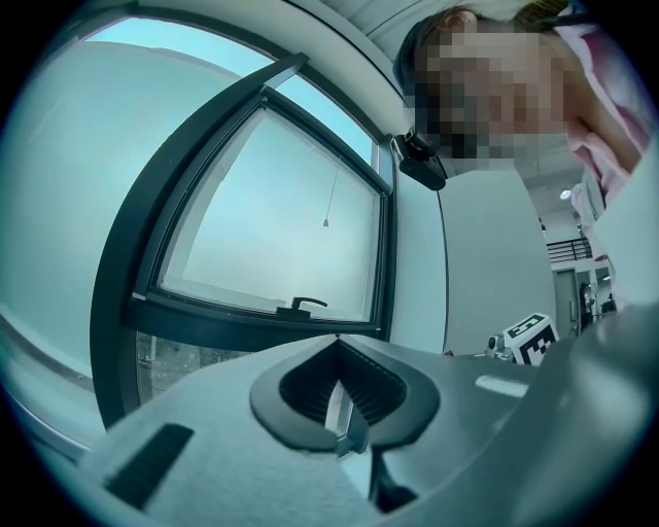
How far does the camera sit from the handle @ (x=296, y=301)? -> Around 48.5 cm.
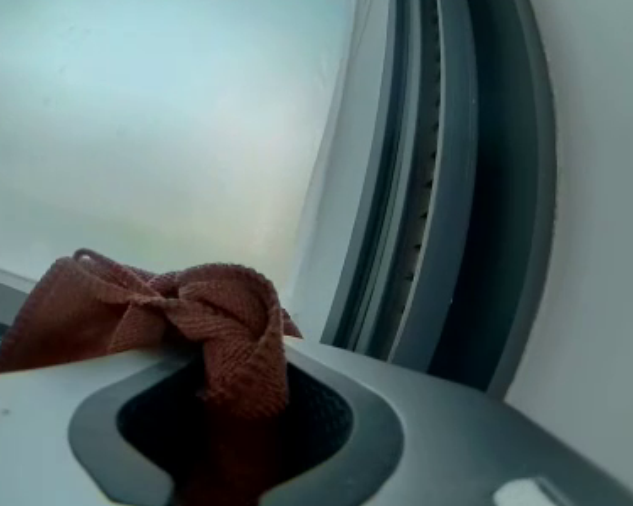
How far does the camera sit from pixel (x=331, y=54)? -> Around 16.5 cm.
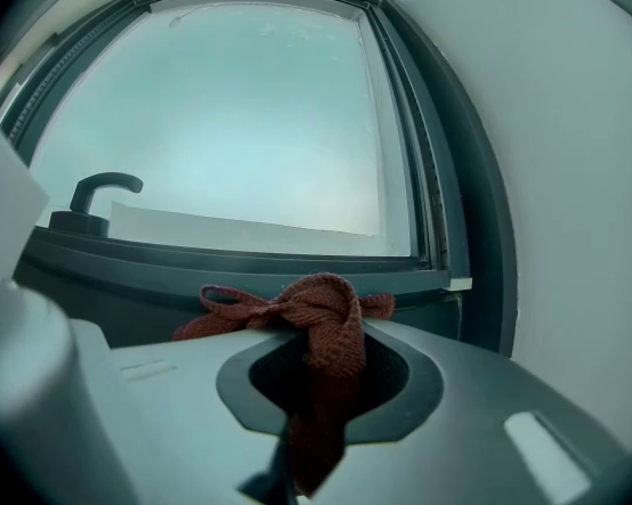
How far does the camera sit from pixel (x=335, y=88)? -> Around 21.2 cm.
